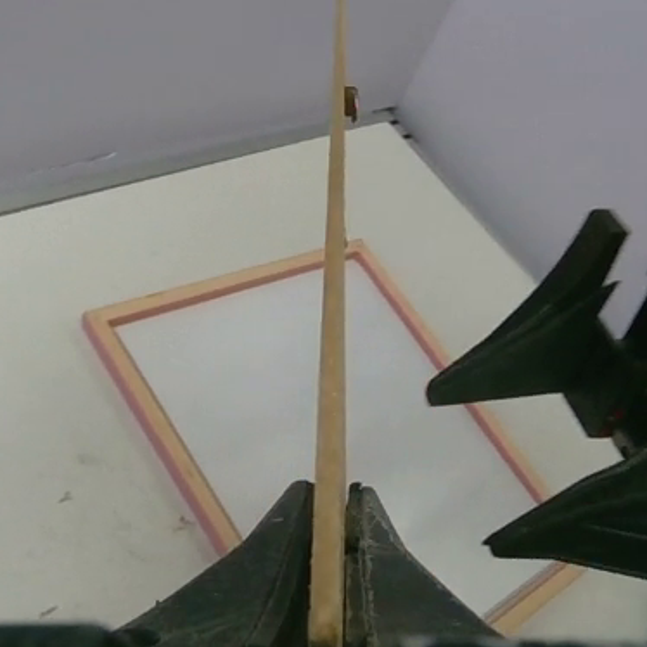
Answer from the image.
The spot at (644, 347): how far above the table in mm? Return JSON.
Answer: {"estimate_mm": 379}
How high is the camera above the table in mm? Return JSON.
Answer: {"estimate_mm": 581}
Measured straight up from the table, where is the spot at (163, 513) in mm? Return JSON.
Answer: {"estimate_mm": 0}
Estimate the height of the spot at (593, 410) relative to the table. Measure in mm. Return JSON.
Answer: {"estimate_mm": 339}
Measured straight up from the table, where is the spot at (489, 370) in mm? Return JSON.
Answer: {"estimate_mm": 330}
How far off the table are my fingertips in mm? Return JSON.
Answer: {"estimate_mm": 455}
